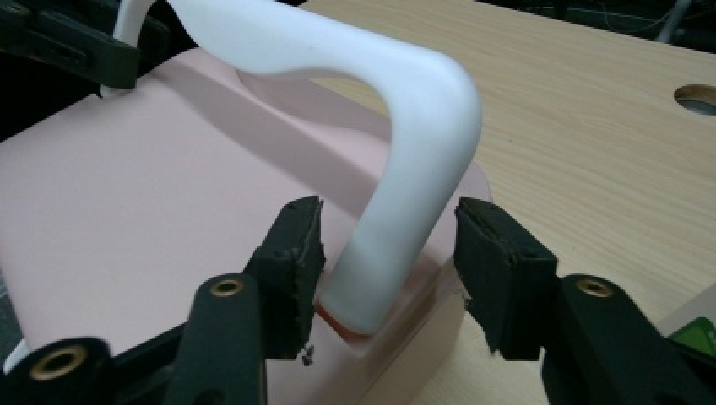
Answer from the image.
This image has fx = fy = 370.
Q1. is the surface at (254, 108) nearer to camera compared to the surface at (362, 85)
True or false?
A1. True.

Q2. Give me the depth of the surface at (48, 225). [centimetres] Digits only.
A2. 14.3

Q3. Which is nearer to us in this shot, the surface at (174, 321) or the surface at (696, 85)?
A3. surface at (174, 321)

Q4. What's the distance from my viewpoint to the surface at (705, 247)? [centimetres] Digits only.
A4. 25.8

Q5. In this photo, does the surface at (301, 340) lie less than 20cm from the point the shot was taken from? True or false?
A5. True.

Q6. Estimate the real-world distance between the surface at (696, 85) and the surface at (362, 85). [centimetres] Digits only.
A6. 34.1

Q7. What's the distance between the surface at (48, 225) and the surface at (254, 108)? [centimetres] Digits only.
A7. 9.8

